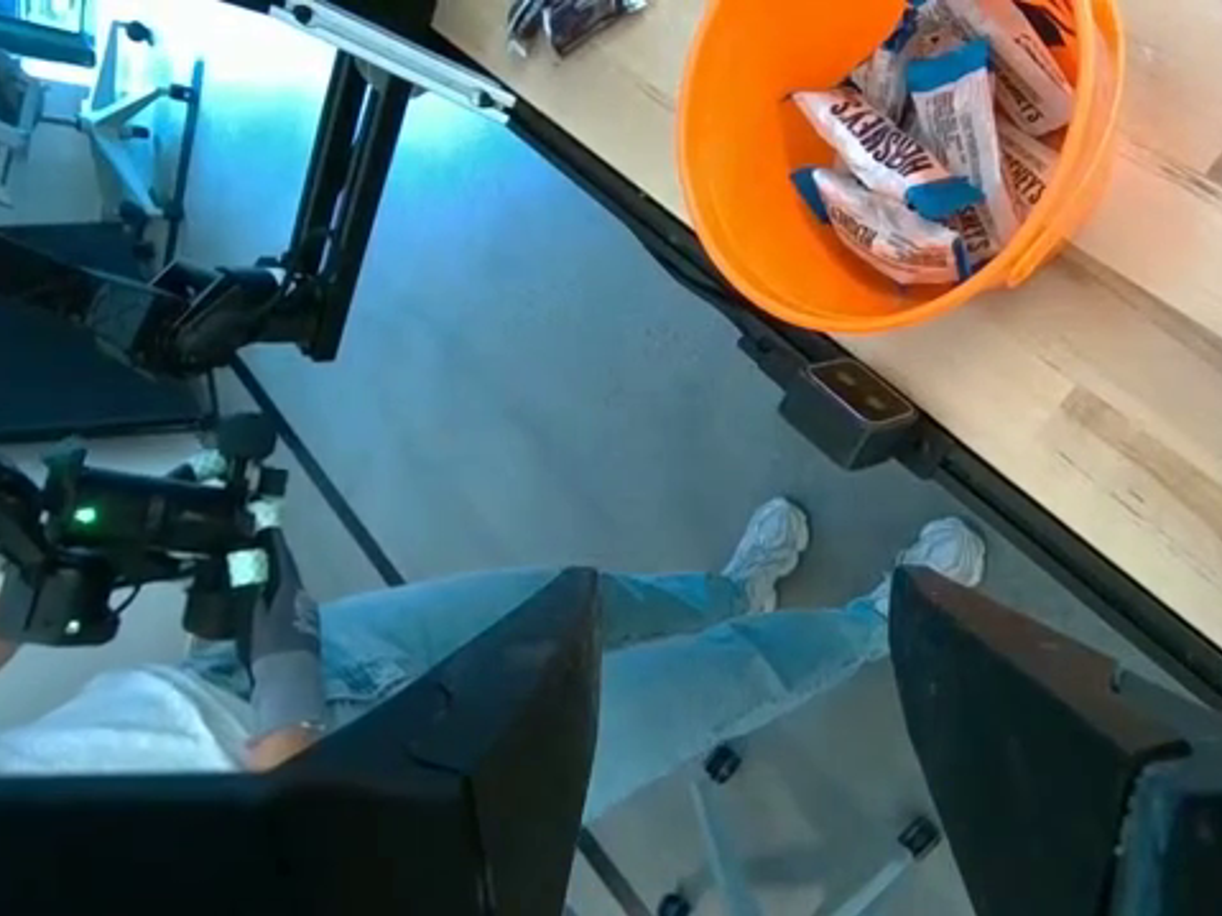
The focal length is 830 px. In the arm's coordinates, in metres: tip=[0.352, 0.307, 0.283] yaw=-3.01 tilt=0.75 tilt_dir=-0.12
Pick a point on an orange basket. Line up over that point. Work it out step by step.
Orange basket: at (774, 49)
Going straight down, the gripper lands at: (1205, 407)
Offset right in the image: about -0.145 m
Offset up in the image: about 0.136 m
Image right, in the arm's axes = (cos(yaw), sin(yaw)) = (cos(-3.01), sin(-3.01)) = (-0.991, -0.131)
Image up, in the arm's axes = (-sin(yaw), cos(yaw)) = (0.131, -0.991)
Move = offset right * image right + offset up * image up = -0.145 * (-0.991, -0.131) + 0.136 * (0.131, -0.991) = (0.162, -0.116) m
Target = tip + move = (0.352, 0.307) + (0.162, -0.116) = (0.514, 0.191) m
Length of the move = sqrt(0.162^2 + (-0.116)^2) = 0.199 m
Lined up already (within 0.02 m)? 0.199 >= 0.02, so no
